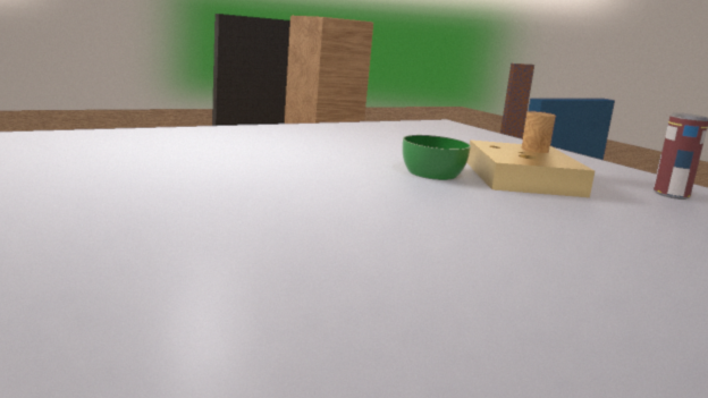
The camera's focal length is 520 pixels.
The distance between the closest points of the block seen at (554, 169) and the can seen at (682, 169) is 5.3 in.
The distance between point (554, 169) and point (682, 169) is 8.6 in.
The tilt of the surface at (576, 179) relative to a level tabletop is 90 degrees.
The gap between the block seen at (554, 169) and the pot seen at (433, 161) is 1.0 in.
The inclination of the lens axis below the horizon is 18 degrees.
